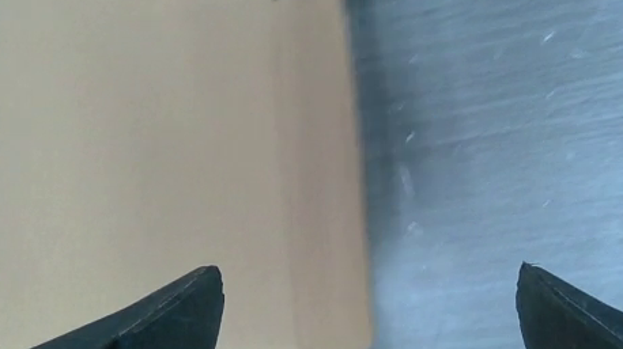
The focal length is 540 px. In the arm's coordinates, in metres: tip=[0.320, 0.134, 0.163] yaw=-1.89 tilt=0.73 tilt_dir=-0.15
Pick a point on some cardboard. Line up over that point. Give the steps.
Cardboard: at (151, 122)
Where the gripper would land: (412, 200)
Error right in the image ≈ -0.153 m
Error up in the image ≈ 0.044 m
Image right, in the arm's axes = (cos(yaw), sin(yaw)) = (cos(-1.89), sin(-1.89)) = (-0.314, -0.949)
Image up, in the arm's axes = (-sin(yaw), cos(yaw)) = (0.949, -0.314)
Move = error right · image right + error up · image up = -0.153 · (-0.314, -0.949) + 0.044 · (0.949, -0.314) = (0.090, 0.131) m
New position = tip + move = (0.320, 0.134) + (0.090, 0.131) = (0.410, 0.265) m
Distance to move = √(0.090² + 0.131²) = 0.159 m
Already lined up (within 0.02 m)? 0.159 ≥ 0.02, so no
